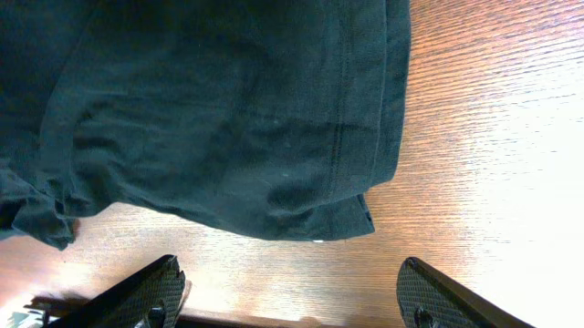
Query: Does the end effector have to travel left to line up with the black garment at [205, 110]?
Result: Yes.
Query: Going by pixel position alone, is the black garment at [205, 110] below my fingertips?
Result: No.
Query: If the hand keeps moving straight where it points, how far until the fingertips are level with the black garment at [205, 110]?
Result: About 0.132 m, forward only.
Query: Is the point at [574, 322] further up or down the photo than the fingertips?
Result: The point at [574, 322] is further down in the photo.
